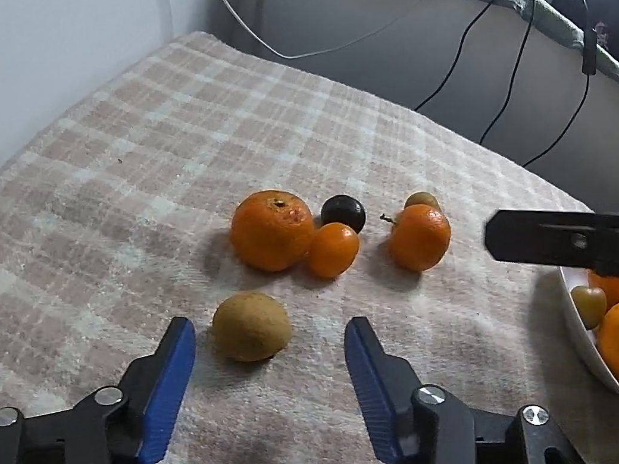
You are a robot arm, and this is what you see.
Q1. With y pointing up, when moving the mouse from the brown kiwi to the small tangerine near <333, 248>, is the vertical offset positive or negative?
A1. positive

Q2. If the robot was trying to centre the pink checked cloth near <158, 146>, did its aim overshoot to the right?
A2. yes

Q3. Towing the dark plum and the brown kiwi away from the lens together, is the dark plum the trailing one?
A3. no

